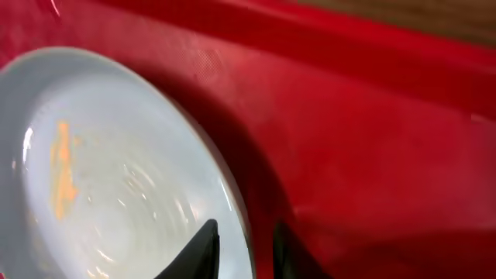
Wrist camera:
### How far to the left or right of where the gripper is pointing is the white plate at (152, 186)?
Left: 4.5 centimeters

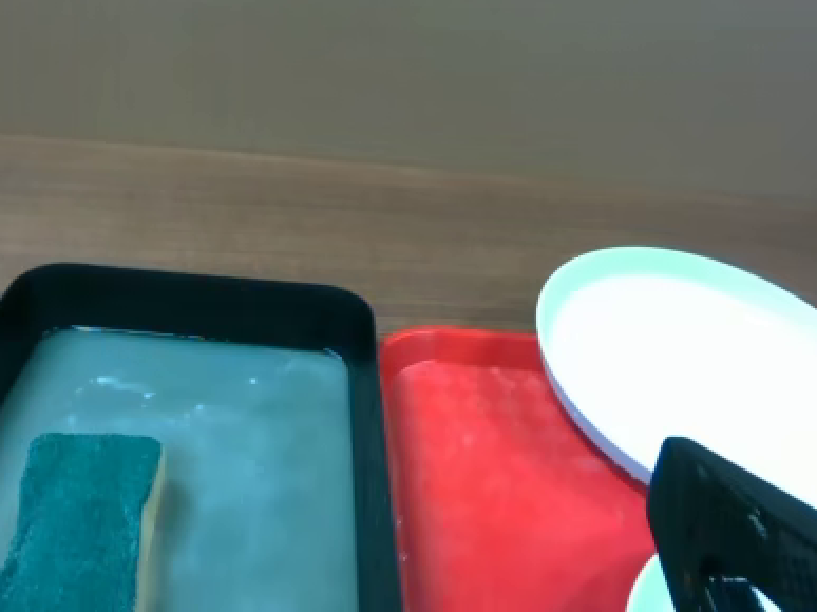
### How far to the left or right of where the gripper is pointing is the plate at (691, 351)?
Right: 22.6 centimeters

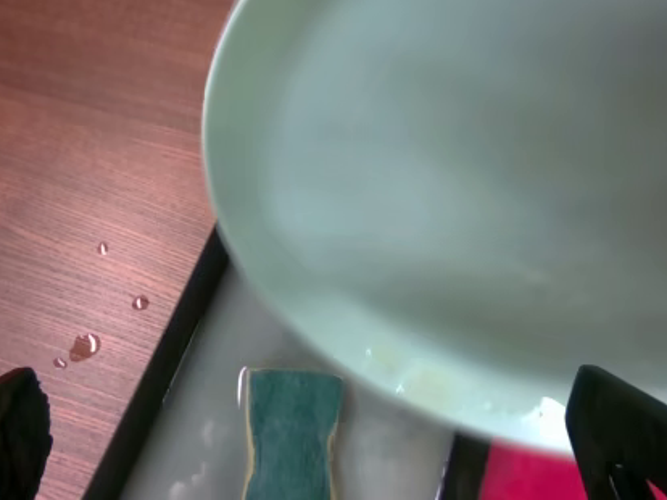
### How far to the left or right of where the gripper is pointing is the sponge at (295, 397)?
Left: 0.7 centimeters

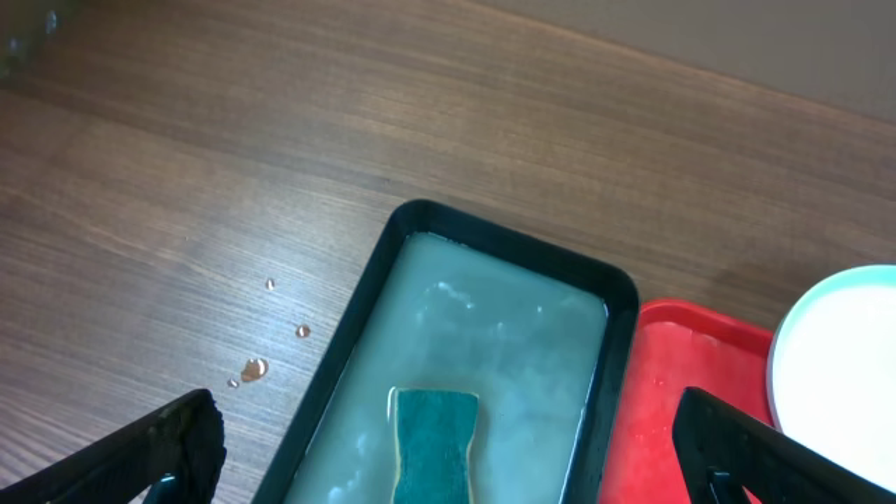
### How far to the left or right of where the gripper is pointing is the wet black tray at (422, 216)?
Left: 2.0 centimeters

